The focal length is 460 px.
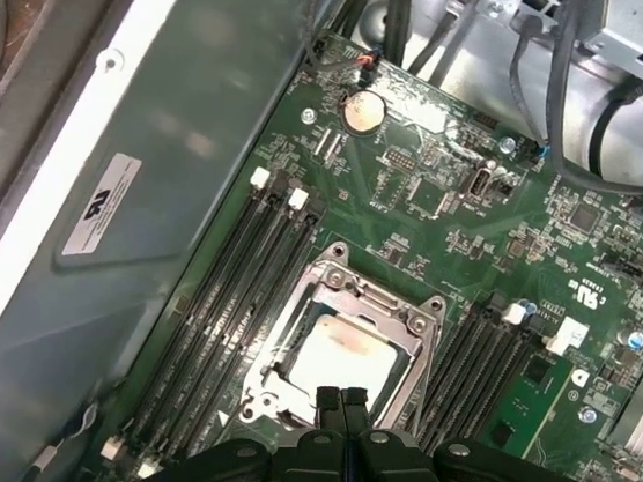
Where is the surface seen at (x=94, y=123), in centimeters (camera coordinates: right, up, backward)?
(-4.2, 2.2, -8.2)

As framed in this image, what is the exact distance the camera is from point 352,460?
11.6cm

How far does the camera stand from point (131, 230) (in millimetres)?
148

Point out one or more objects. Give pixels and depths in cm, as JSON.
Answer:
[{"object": "cpu cover", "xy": [413, 325], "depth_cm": 22.2}]

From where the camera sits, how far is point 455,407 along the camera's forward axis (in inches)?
8.97

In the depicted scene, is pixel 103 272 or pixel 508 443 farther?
pixel 508 443

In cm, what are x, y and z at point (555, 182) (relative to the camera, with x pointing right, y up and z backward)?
(11.7, 3.0, -23.0)

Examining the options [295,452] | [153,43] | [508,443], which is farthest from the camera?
[508,443]

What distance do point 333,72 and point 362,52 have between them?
0.018 m

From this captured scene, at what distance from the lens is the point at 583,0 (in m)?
0.160

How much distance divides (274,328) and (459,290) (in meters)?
0.094

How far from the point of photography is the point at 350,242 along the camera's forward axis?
230mm

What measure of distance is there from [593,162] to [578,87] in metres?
0.042

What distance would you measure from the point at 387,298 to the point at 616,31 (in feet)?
0.455

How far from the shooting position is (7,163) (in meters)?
0.081

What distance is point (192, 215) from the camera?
203mm

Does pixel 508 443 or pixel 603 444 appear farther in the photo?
pixel 603 444

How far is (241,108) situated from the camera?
0.189m
